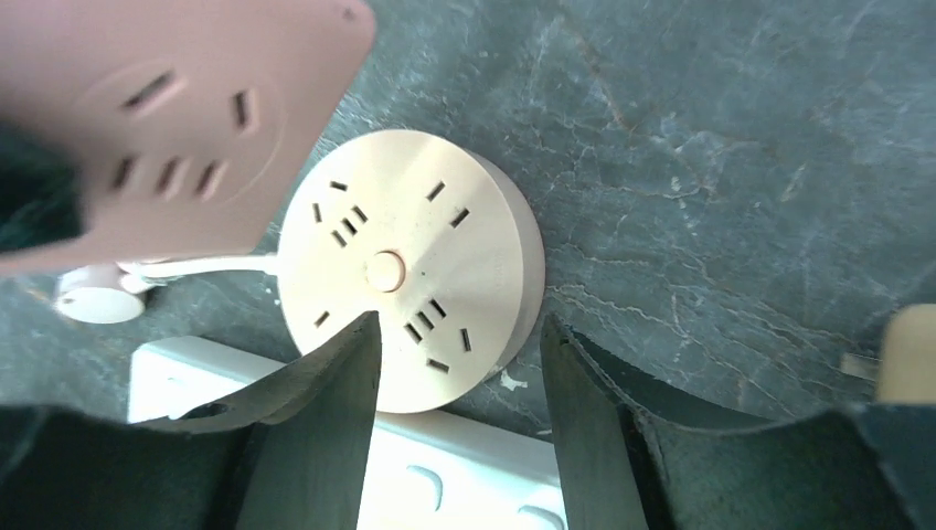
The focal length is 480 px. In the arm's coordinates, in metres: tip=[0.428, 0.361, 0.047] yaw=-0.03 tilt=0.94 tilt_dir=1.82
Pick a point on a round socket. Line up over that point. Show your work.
Round socket: pixel (410, 266)
Going straight down, the gripper lands at: (469, 317)
Gap right in the picture ≈ -0.022 m
Gap up in the picture ≈ 0.017 m
Picture right, in the arm's axes = (cos(yaw), sin(yaw)) = (cos(-0.03), sin(-0.03)) = (1.000, -0.030)
Picture up, in the arm's axes = (-sin(yaw), cos(yaw)) = (0.030, 1.000)
Move = gap right × picture right + gap up × picture up = -0.022 × (1.000, -0.030) + 0.017 × (0.030, 1.000) = (-0.021, 0.018) m
Goal = tip + move = (0.428, 0.361) + (-0.021, 0.018) = (0.407, 0.379) m
Distance to move = √((-0.021)² + 0.018²) = 0.028 m
Lined up to begin with (within 0.02 m)? 0.028 ≥ 0.02, so no
